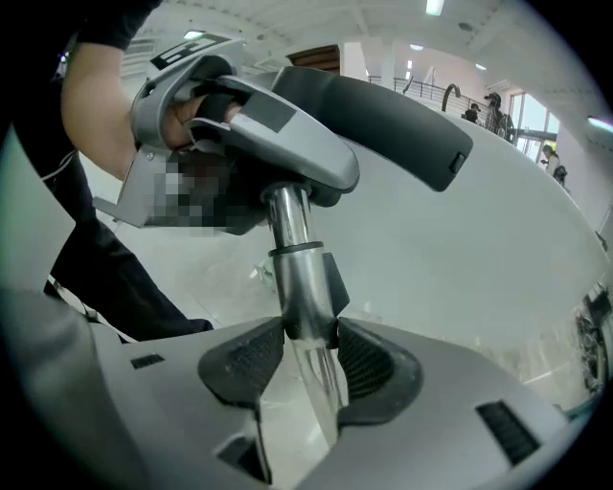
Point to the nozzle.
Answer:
(382,105)

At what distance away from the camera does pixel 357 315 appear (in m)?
0.49

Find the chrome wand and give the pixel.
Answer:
(292, 258)
